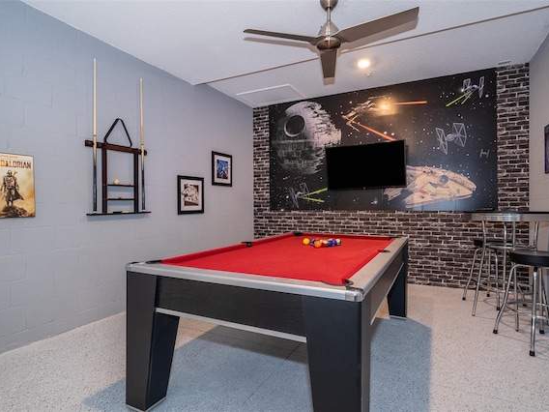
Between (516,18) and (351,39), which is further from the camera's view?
(516,18)

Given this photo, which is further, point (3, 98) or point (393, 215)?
point (393, 215)

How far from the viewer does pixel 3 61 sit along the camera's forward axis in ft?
8.50

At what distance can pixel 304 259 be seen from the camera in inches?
86.9

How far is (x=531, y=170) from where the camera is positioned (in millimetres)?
3975

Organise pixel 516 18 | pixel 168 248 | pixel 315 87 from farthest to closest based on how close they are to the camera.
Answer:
1. pixel 315 87
2. pixel 168 248
3. pixel 516 18

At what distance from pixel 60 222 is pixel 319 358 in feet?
8.93

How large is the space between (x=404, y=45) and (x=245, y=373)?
3633 millimetres

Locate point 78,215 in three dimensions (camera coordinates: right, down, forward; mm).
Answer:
(-1882, 88, 3121)

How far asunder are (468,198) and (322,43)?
10.2 ft

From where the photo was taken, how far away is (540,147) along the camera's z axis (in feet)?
11.8

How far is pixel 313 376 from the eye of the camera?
4.54 feet

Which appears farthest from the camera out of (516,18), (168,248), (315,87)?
(315,87)

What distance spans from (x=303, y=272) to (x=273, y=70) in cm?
334

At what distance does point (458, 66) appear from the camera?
4153 mm

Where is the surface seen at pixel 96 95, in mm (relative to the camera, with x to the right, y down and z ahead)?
(-1798, -1116, 3271)

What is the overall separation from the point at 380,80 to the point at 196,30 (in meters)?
2.70

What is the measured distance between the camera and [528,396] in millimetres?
1936

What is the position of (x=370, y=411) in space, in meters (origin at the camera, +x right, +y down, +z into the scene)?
(0.54, 1.15, 1.81)

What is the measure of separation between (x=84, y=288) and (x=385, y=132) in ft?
14.3

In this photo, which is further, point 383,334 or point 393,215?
point 393,215

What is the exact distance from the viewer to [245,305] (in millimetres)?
1547

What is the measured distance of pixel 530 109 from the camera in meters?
3.99
